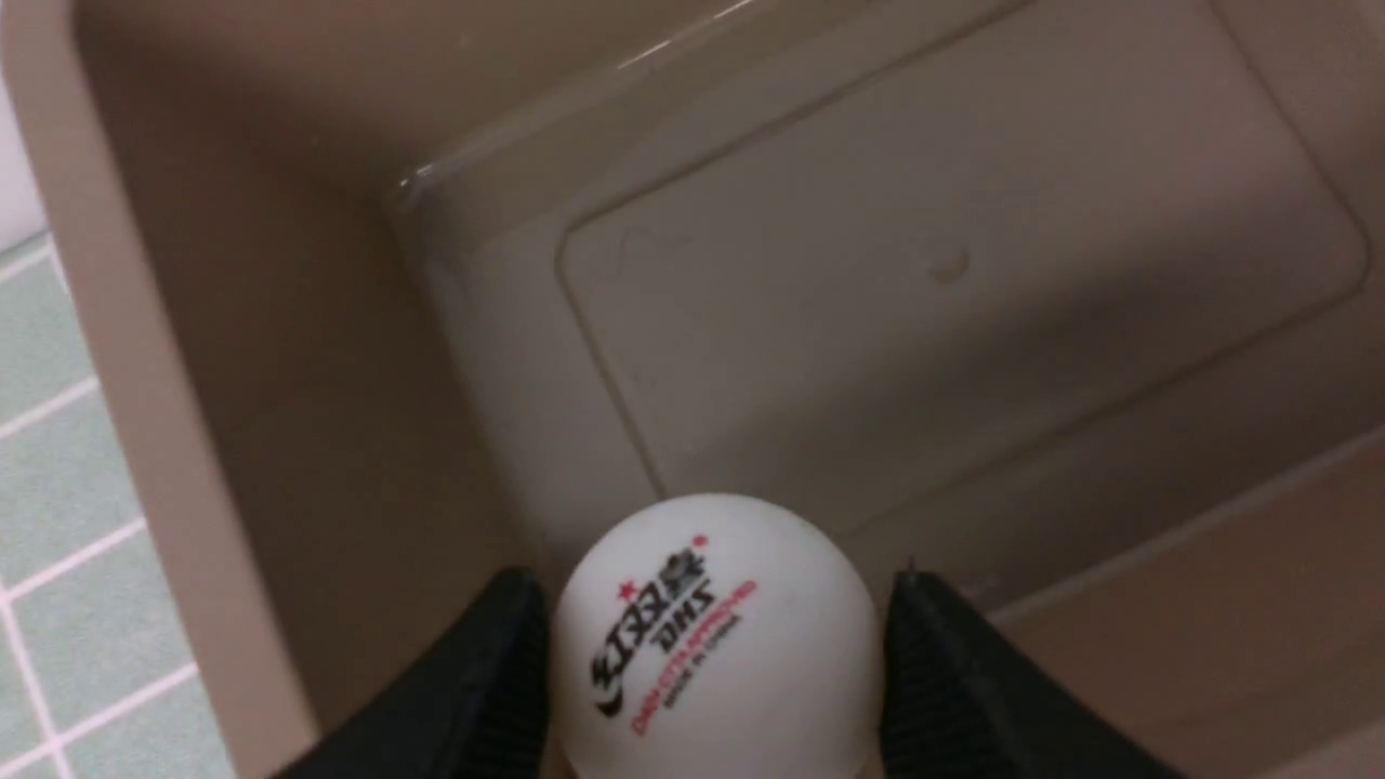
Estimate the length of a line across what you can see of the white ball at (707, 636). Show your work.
True size ≈ 3.6 cm
Edge pixels: (553, 636), (880, 636)
Apparent size = 880 - 553 = 327 px
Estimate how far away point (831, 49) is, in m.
0.251
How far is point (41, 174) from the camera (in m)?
0.163
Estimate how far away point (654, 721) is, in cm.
9.6
